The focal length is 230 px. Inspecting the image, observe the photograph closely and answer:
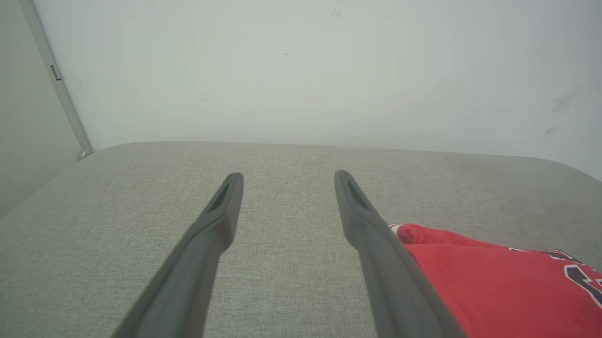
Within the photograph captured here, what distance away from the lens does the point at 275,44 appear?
545mm

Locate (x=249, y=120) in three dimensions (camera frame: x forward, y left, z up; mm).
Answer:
(641, 138, 110)

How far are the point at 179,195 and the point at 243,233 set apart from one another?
0.120m

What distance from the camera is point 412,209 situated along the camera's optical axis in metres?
0.320

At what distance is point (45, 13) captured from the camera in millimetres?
478

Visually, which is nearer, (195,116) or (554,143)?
(195,116)

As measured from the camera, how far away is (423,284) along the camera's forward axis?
57 mm

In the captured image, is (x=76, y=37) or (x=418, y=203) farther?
(x=76, y=37)

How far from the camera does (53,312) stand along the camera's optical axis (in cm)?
18.3

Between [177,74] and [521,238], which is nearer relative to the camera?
[521,238]

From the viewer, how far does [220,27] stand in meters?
0.523

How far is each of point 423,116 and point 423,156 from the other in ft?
0.730

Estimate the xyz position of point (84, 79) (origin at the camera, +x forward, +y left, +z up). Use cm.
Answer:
(56.5, 54.4, 20.5)

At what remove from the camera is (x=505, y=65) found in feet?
1.929

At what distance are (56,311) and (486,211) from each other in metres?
0.503

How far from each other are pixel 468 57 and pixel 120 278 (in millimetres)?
794

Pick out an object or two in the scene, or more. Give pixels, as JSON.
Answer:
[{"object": "garment", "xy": [494, 282]}]

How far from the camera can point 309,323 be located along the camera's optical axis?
7.61 inches
